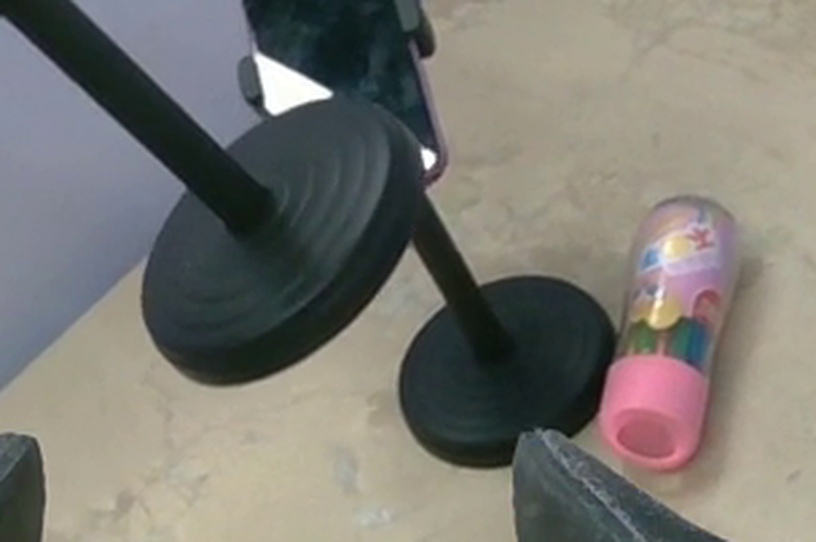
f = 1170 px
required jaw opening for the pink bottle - 4.1 centimeters
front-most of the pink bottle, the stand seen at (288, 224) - The stand
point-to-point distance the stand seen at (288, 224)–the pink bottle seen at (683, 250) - 23.4 centimeters
